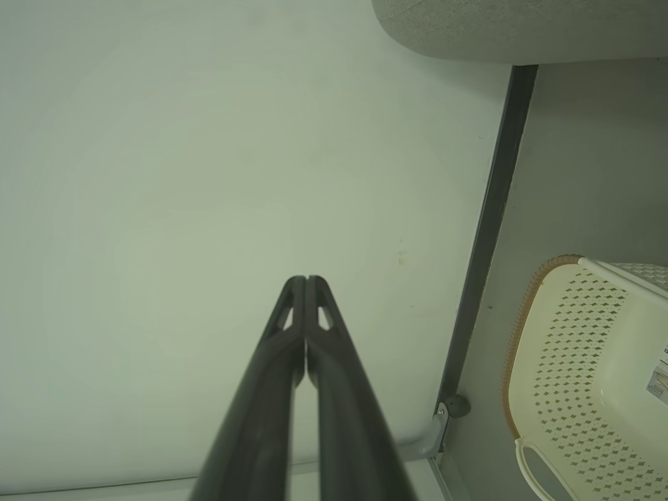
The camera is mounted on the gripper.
1. How much larger is the depth of point x=537, y=229 than that of point x=539, y=282? I need it in cm.
19.1
2. Estimate the real-world distance between point x=146, y=337 and the basket near x=571, y=362. I need it in cm.
77.0
3. Between the basket near x=571, y=362 and point x=214, y=367, how much farther out is the latter? I need it in cm.
24.8
4. What depth does the camera see point x=521, y=134 at? I need it in cm.
65.1
5. Say the depth of point x=146, y=337. I need it in cm.
68.1
6. What's the depth to point x=496, y=189? I need it in cm.
69.1
7. Depth estimate for point x=291, y=256, please. I need it in cm.
67.7
